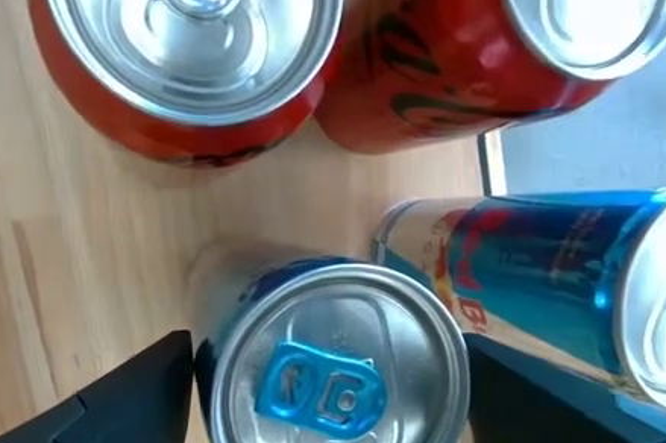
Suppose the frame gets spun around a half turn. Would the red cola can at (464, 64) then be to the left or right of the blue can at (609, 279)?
right
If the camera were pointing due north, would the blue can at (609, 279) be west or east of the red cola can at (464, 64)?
east
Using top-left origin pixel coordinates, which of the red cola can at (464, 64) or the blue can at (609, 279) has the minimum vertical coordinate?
the red cola can
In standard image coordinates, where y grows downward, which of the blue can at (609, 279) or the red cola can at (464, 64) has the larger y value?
the blue can
